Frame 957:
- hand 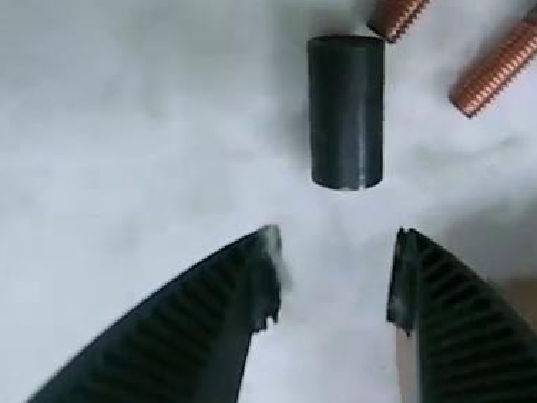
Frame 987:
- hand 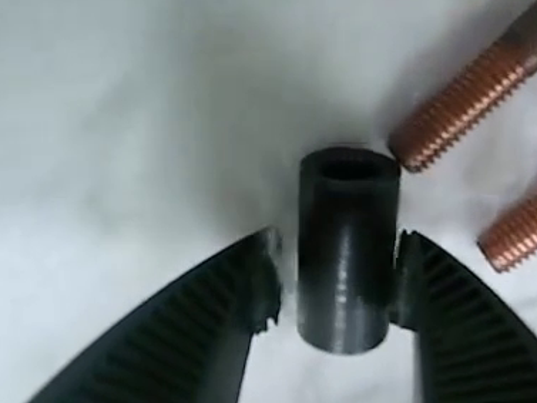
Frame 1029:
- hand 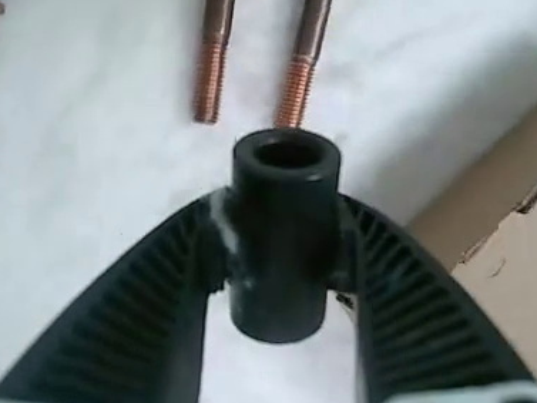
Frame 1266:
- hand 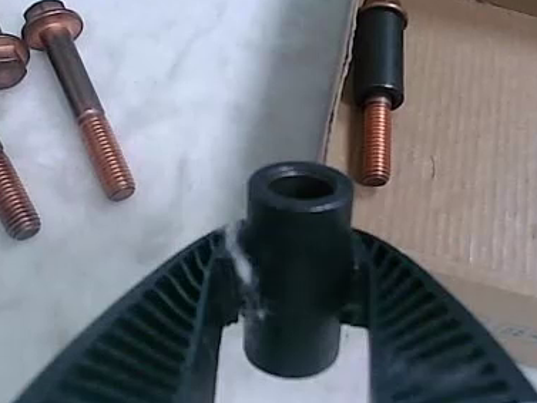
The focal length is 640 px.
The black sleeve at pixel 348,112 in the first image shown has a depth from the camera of fifteen centimetres.
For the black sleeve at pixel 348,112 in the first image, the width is two centimetres.
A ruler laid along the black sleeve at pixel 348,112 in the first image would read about four centimetres.
